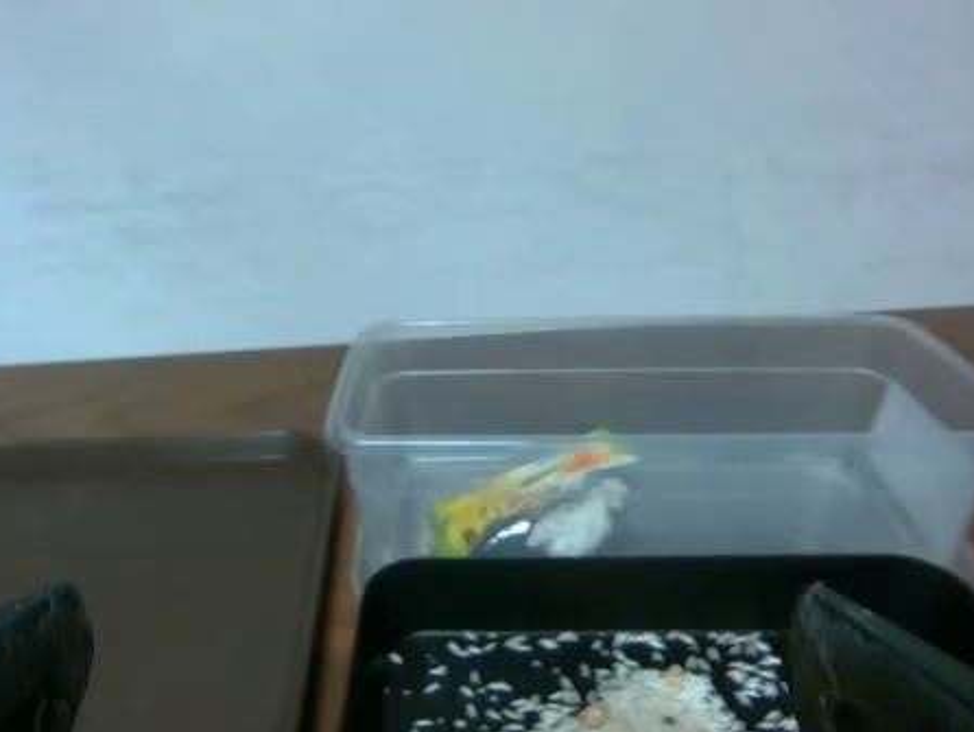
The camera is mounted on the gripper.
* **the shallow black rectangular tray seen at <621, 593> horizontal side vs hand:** Right
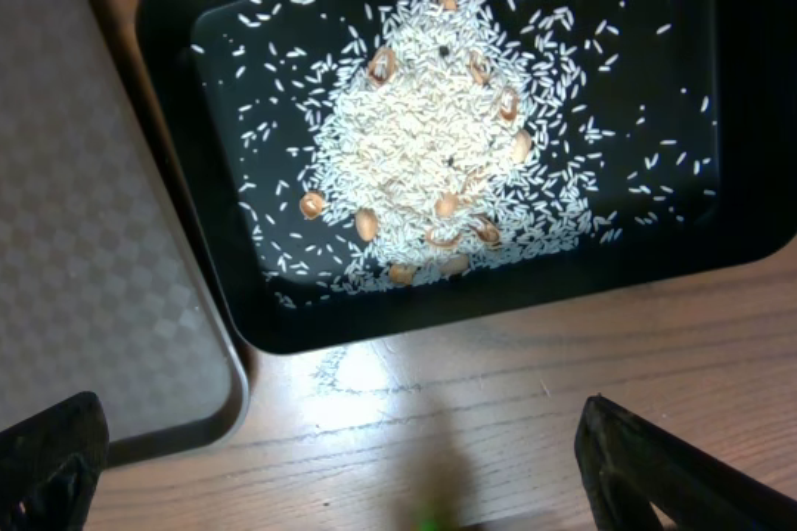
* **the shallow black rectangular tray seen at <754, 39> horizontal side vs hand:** Right
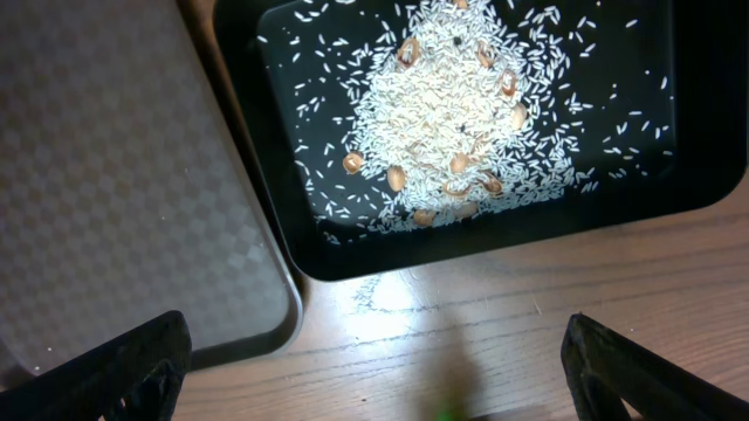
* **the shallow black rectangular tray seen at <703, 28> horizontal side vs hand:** Right
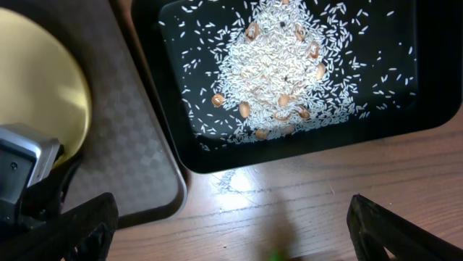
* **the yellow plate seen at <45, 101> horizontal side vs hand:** Left
